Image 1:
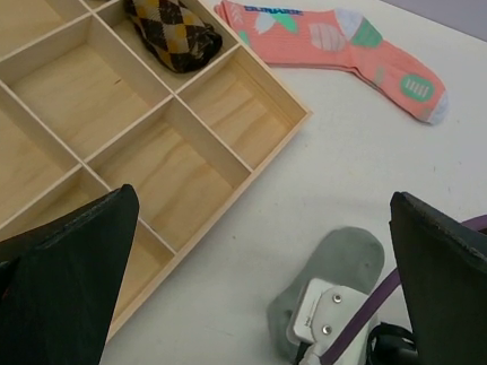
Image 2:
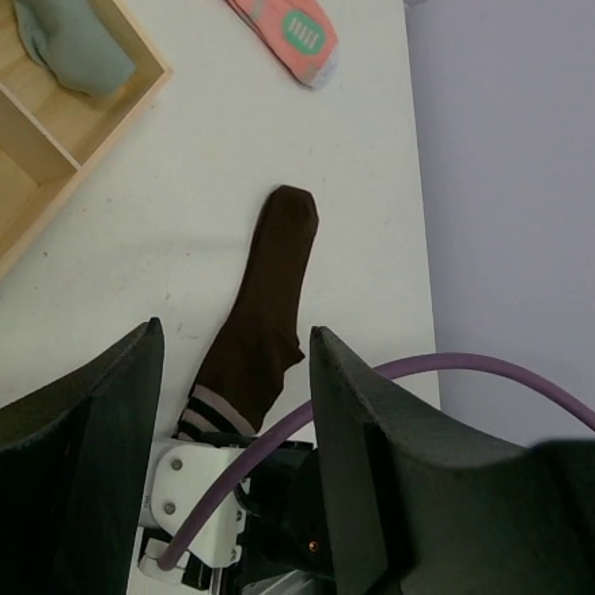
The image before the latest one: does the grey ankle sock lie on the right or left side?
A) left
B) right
B)
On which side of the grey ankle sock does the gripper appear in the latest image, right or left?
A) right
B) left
A)
